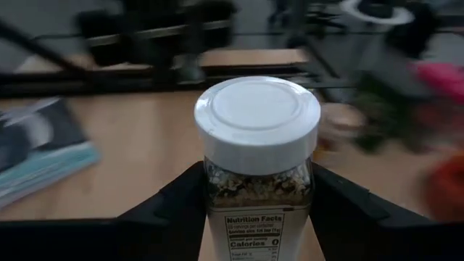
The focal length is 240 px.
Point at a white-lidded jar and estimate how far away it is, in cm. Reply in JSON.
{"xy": [258, 112], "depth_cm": 7.5}
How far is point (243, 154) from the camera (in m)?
0.07
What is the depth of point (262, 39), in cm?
249.6
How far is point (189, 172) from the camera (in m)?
0.09
